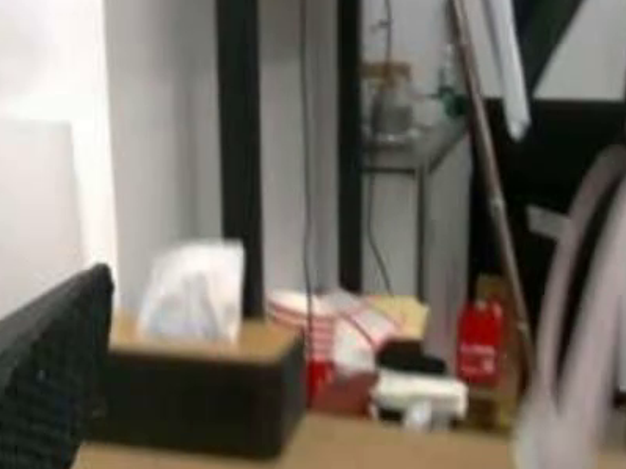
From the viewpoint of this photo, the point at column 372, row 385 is 112.1 centimetres away.
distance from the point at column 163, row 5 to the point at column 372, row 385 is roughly 50.1 centimetres
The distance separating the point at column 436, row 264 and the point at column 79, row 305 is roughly 202.8 centimetres.
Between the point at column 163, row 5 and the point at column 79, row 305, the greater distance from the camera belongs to the point at column 163, row 5.
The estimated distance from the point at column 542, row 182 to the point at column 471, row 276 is 41.4 centimetres.
